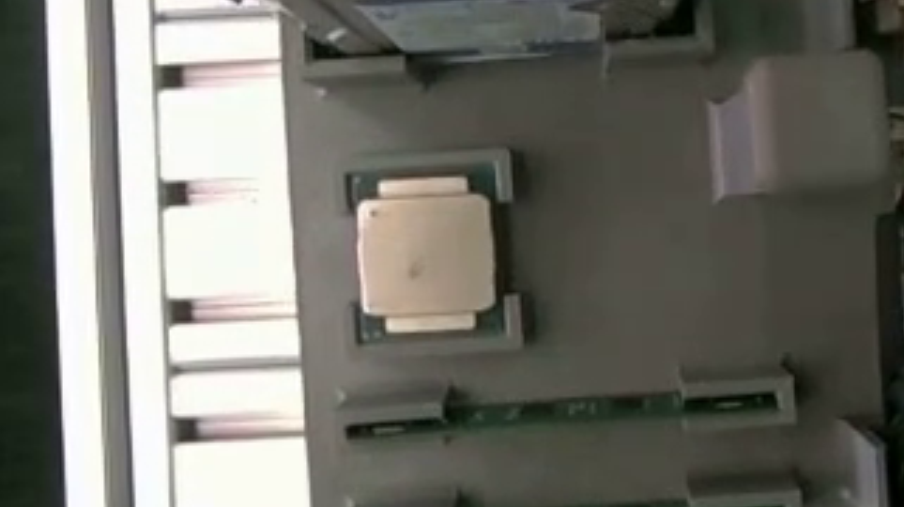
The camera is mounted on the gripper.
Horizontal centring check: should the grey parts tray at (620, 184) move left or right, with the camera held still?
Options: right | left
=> left
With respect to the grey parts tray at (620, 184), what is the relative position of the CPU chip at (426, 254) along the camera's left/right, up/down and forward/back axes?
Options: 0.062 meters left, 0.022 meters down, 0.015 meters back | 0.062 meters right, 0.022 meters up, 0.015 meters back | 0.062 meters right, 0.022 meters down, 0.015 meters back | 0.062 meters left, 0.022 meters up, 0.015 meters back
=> 0.062 meters left, 0.022 meters down, 0.015 meters back
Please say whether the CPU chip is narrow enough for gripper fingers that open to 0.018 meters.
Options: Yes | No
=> No
